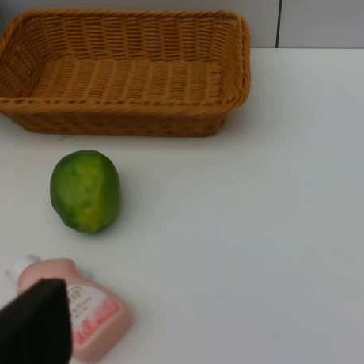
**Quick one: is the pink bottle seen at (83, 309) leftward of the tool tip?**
Yep.

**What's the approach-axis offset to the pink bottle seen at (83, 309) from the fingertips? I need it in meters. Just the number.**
0.184

